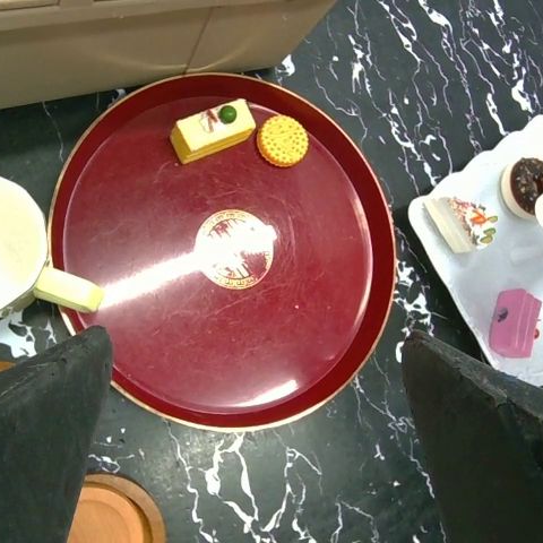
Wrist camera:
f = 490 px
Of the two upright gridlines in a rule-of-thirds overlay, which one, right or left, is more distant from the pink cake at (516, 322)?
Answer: left
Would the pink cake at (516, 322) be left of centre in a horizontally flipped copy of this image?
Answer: yes
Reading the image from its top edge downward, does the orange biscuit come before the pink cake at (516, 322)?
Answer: yes
